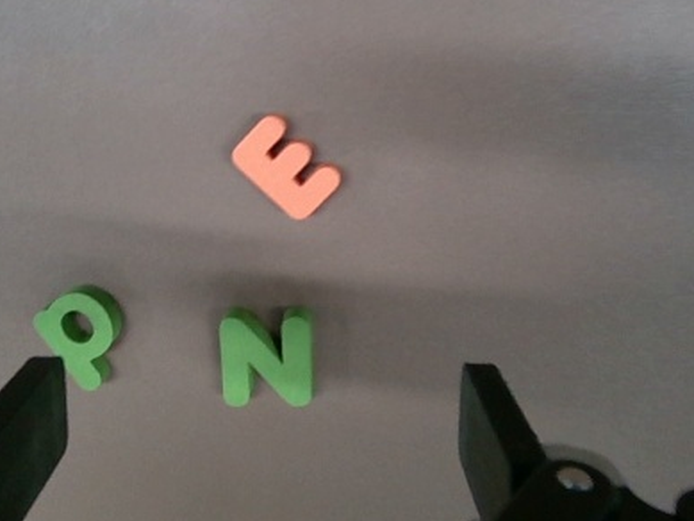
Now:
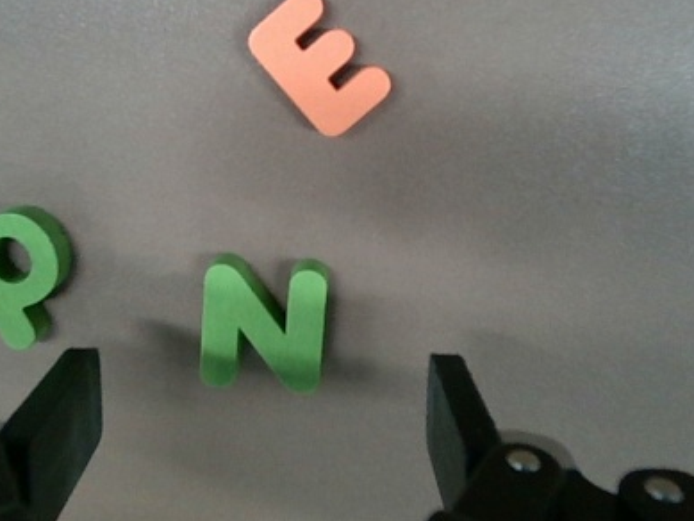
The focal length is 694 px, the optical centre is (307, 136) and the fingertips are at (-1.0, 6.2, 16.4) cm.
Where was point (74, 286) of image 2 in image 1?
[125, 341]
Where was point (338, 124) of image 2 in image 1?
[304, 209]
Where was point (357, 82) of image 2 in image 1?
[316, 178]
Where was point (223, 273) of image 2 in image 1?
[232, 324]
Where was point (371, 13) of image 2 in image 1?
[322, 125]
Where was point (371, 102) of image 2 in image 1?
[328, 191]
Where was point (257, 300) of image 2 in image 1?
[259, 340]
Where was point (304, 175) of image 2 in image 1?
[284, 247]
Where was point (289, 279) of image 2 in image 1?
[281, 323]
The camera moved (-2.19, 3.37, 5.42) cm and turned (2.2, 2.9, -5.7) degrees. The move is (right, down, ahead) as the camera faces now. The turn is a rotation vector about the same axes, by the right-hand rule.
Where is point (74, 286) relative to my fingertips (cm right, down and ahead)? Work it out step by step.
Match in image 1: (125, 341)
Lens distortion: small
Corrected for the turn = (125, 341) rotated by (-2.2, -2.9, 5.7) degrees = (63, 352)
Parallax in y = 352 - 286 = 66 px
Pixels from centre = 352 - 136 = 216 px
Depth = (focal length * move down - pixels from centre * move ahead) / parallax = (694 * 3.37 - 216 * 5.42) / 66 = (2338.78 - 1170.72) / 66 = 1168.06 / 66 = 17.7 cm
Right of the camera = (x - centre x) * depth / focal length = (74 - 307) * 17.7 / 694 = -5.9 cm
Down from the camera = (y - centre y) * depth / focal length = (286 - 136) * 17.7 / 694 = 3.8 cm
Offset = (right, down, depth) - fingertips = (-5.9, 3.8, 17.7) - (-1.0, 6.2, 16.4) = (-4.9, -2.4, 1.3) cm
Would the fingertips close on that exact spot? no
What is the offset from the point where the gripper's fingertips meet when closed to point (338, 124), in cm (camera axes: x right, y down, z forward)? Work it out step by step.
Match in image 1: (304, 209)
Lens distortion: small
Corrected for the turn = (304, 209) rotated by (-2.2, -2.9, 5.7) degrees = (260, 234)
Parallax in y = 234 - 124 = 110 px
Pixels from centre = 234 - 136 = 98 px
Depth = (focal length * move down - pixels from centre * move ahead) / parallax = (694 * 3.37 - 98 * 5.42) / 110 = (2338.78 - 531.16) / 110 = 1807.62 / 110 = 16.4 cm
Right of the camera = (x - centre x) * depth / focal length = (338 - 307) * 16.4 / 694 = 0.7 cm
Down from the camera = (y - centre y) * depth / focal length = (124 - 136) * 16.4 / 694 = -0.3 cm
Offset = (right, down, depth) - fingertips = (0.7, -0.3, 16.4) - (-1.0, 6.2, 16.4) = (1.7, -6.5, 0.0) cm
Would the fingertips close on that exact spot? no
